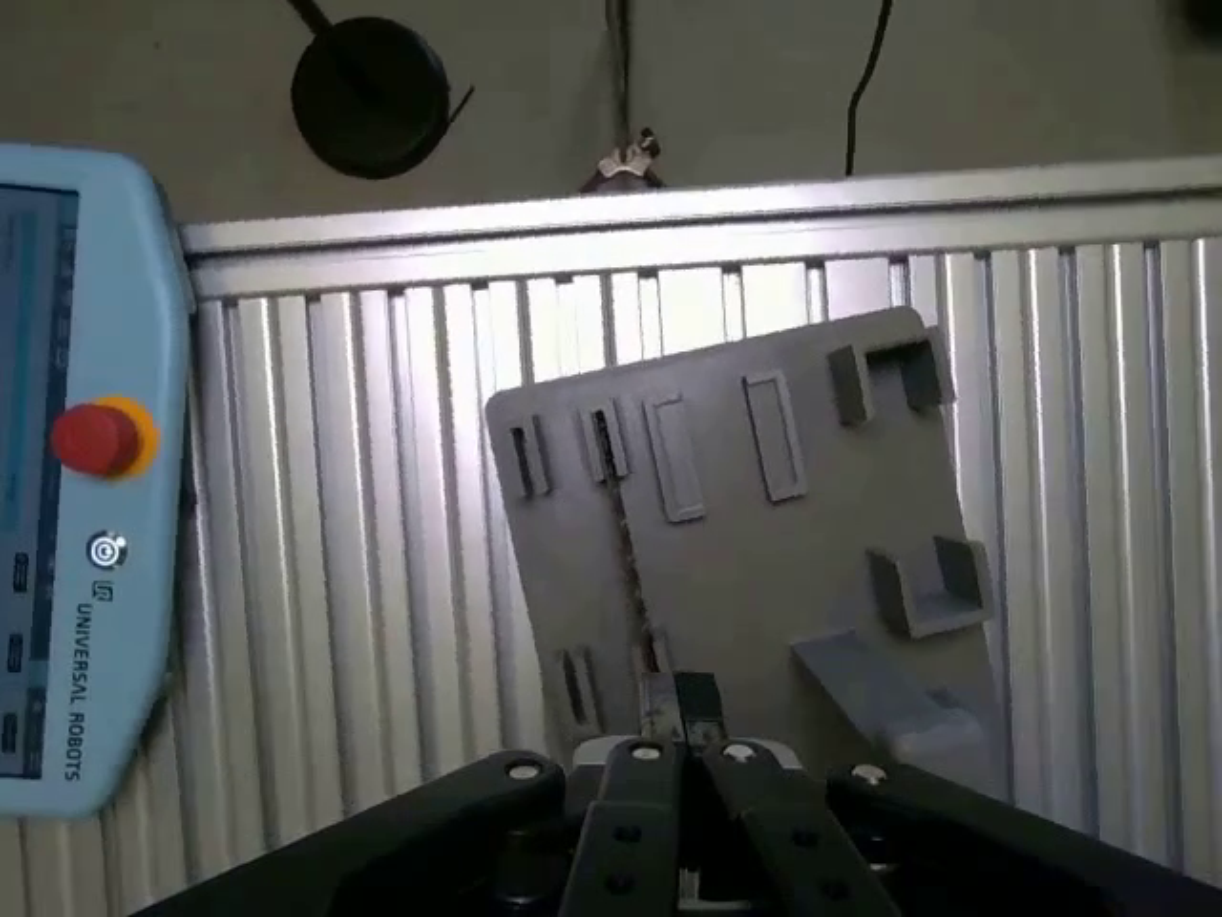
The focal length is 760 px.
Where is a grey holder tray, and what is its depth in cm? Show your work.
Location: (812, 574)
Endpoints: (535, 636), (974, 544)
Span in pixels = sqrt((974 - 535)^2 + (636 - 544)^2) = 449 px
Real span ≈ 19.7 cm
Distance = focal length * real span / span in pixels = 760 * 19.7 / 449 = 33.3 cm
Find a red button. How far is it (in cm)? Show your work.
Location: (96, 440)
Endpoints: (90, 475), (101, 405)
Span in pixels = sqrt((101 - 90)^2 + (475 - 405)^2) = 71 px
Real span ≈ 2.9 cm
Distance = focal length * real span / span in pixels = 760 * 2.9 / 71 = 31.0 cm
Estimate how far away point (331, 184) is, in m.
1.16
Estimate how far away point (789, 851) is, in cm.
8.6
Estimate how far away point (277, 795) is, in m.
0.36
